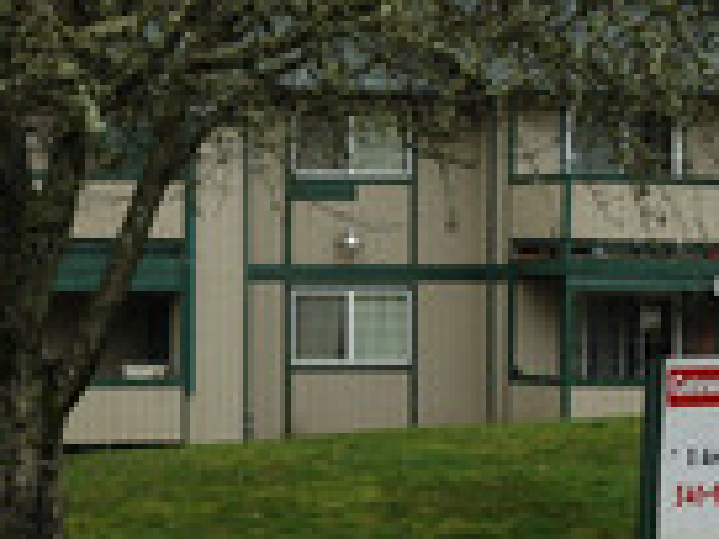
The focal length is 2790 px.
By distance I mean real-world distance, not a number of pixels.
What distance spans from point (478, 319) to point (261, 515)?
774 inches

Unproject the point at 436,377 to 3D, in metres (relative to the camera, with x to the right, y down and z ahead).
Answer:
(1.05, 1.50, 39.06)

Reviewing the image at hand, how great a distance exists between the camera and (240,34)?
47.0 ft

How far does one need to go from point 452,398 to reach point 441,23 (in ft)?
85.2

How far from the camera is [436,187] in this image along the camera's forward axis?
39021 millimetres

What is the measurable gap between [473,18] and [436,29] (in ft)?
1.07

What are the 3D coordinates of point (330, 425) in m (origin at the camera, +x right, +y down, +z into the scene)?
(-0.42, 2.15, 38.65)

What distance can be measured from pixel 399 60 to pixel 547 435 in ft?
29.6

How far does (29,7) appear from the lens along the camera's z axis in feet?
40.3

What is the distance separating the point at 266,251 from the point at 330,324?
135cm

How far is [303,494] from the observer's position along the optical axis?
20.4 metres

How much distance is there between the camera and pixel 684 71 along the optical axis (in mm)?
13502

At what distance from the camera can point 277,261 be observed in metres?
38.3

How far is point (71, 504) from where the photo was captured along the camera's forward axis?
67.1 ft

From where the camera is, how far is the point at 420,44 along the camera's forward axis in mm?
12756

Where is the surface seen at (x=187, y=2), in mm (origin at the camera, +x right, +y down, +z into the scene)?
(-779, -1209, 12575)

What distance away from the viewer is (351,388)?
127 feet

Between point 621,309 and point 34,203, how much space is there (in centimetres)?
2581
